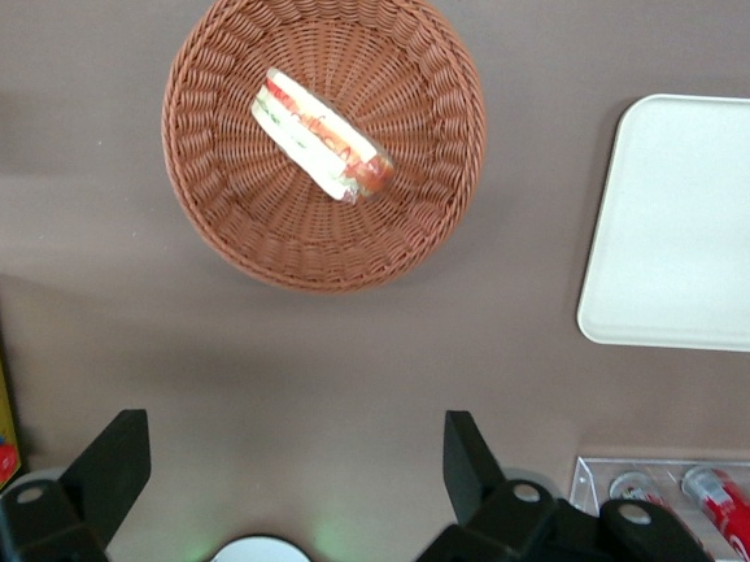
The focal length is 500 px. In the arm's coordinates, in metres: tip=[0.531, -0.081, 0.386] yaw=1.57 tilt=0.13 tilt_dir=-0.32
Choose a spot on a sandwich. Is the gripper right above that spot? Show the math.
Sandwich: pixel (321, 136)
Where the gripper would land: (338, 207)
Error right in the image ≈ -0.010 m
Error up in the image ≈ 0.075 m
Image right, in the arm's axes = (cos(yaw), sin(yaw)) = (cos(1.57), sin(1.57)) = (0.001, 1.000)
Image up, in the arm's axes = (-sin(yaw), cos(yaw)) = (-1.000, 0.001)
Move = error right · image right + error up · image up = -0.010 · (0.001, 1.000) + 0.075 · (-1.000, 0.001) = (-0.075, -0.010) m
New position = tip + move = (0.531, -0.081) + (-0.075, -0.010) = (0.456, -0.091) m
Distance to move = √((-0.075)² + (-0.010)²) = 0.076 m
Lined up (within 0.02 m)? 0.076 ≥ 0.02, so no
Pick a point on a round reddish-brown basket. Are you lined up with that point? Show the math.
Round reddish-brown basket: pixel (219, 199)
Where the gripper would land: (338, 207)
Error right in the image ≈ -0.118 m
Error up in the image ≈ 0.011 m
Image right, in the arm's axes = (cos(yaw), sin(yaw)) = (cos(1.57), sin(1.57)) = (0.001, 1.000)
Image up, in the arm's axes = (-sin(yaw), cos(yaw)) = (-1.000, 0.001)
Move = error right · image right + error up · image up = -0.118 · (0.001, 1.000) + 0.011 · (-1.000, 0.001) = (-0.011, -0.118) m
New position = tip + move = (0.531, -0.081) + (-0.011, -0.118) = (0.520, -0.199) m
Distance to move = √((-0.011)² + (-0.118)²) = 0.119 m
Lined up (within 0.02 m)? 0.119 ≥ 0.02, so no
